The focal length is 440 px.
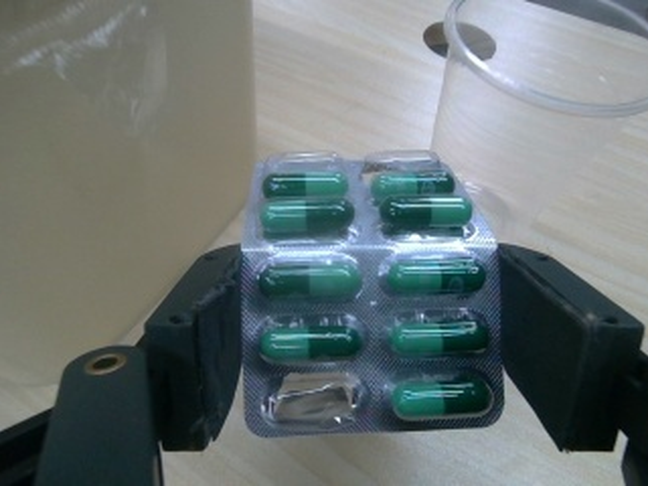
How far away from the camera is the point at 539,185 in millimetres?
155

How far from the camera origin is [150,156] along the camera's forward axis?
0.439 ft

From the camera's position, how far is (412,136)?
0.241m

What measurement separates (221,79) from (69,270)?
7.7 centimetres

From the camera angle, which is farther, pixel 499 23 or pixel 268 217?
pixel 499 23

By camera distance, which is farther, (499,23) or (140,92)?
(499,23)

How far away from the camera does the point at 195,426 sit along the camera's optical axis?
0.221 feet

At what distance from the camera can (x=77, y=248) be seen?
0.128 m

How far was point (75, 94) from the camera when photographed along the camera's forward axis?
100 millimetres

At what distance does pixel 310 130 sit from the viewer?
0.788 ft

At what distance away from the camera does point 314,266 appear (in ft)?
0.263

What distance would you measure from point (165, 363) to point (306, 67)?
24.1cm

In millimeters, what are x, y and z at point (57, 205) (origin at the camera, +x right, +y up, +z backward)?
(-68, 10, -113)

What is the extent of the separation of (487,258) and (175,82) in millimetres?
99

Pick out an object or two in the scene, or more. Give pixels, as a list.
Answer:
- clear plastic cup (551,92)

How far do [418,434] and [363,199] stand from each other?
0.345 ft

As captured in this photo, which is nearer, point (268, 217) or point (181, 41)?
point (268, 217)

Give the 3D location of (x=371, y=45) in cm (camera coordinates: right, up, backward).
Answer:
(3.1, 12.9, -28.7)
